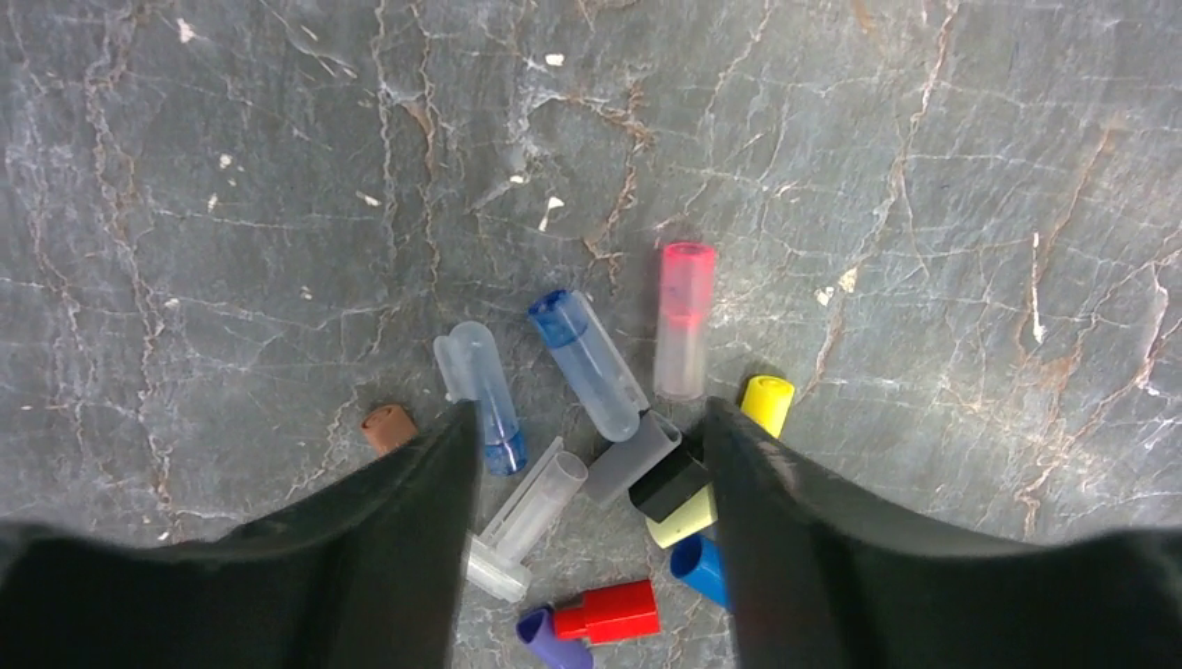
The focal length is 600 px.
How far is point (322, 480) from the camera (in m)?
0.17
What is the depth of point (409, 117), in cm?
13.4
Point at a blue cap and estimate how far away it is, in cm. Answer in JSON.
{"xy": [555, 312], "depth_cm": 14.7}
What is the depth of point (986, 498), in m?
0.19
